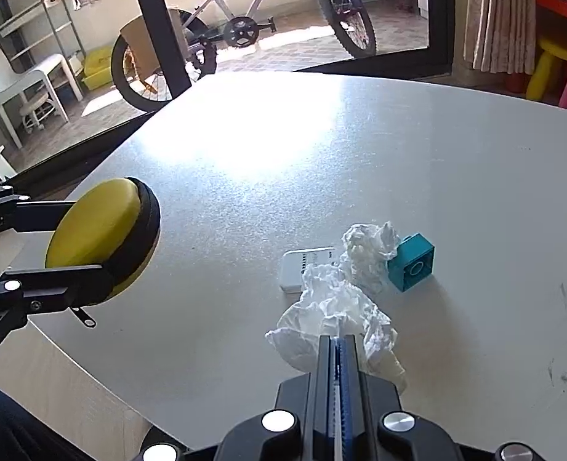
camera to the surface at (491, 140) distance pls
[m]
0.381 m

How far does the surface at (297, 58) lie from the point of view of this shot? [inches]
72.4 in

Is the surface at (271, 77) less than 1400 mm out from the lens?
Yes

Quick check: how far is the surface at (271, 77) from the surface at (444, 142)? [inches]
13.7 in

